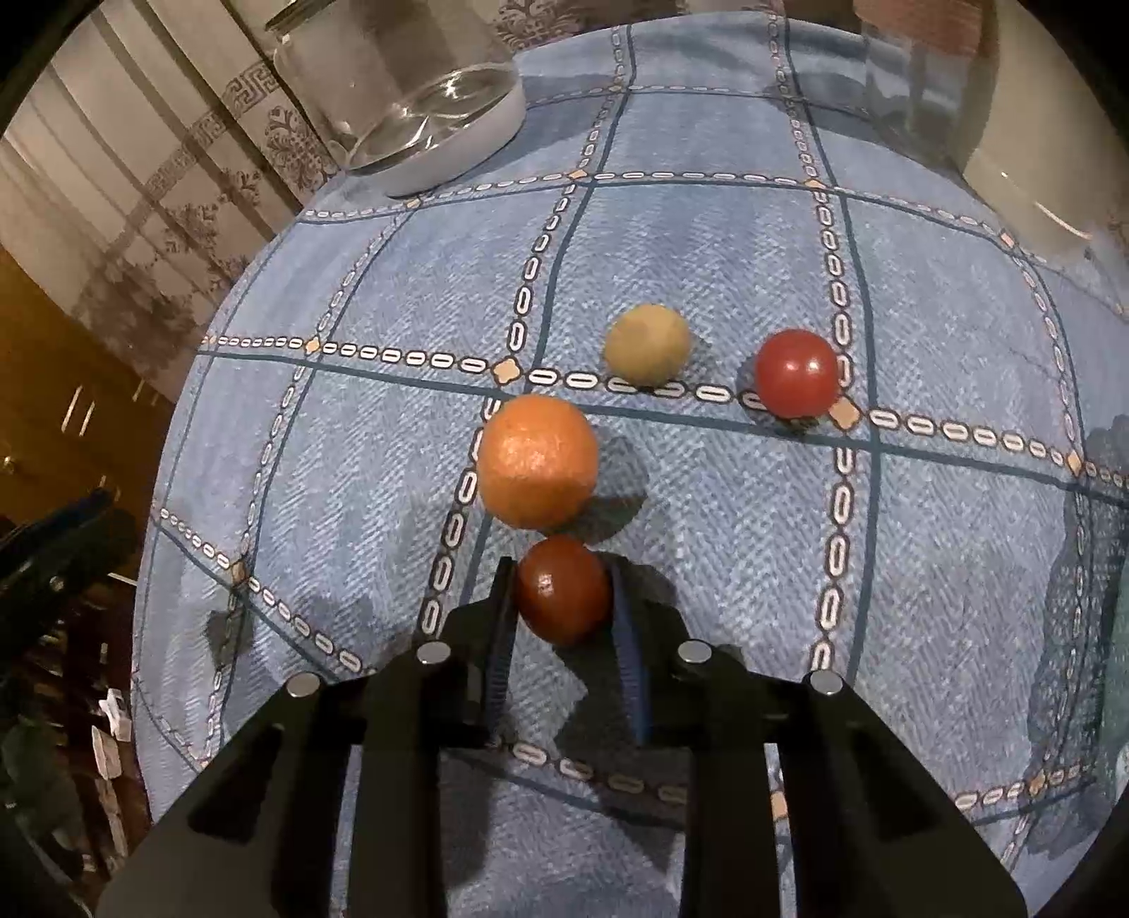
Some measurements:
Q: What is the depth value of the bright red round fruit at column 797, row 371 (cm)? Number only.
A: 11.3
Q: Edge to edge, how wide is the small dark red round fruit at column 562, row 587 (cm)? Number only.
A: 2.6
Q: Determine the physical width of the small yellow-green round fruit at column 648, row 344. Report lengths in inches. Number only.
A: 1.1
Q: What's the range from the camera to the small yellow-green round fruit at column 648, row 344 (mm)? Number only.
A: 132
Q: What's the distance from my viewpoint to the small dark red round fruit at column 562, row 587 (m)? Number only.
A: 0.109
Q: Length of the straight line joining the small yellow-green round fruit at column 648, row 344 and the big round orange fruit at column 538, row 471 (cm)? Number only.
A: 5.4
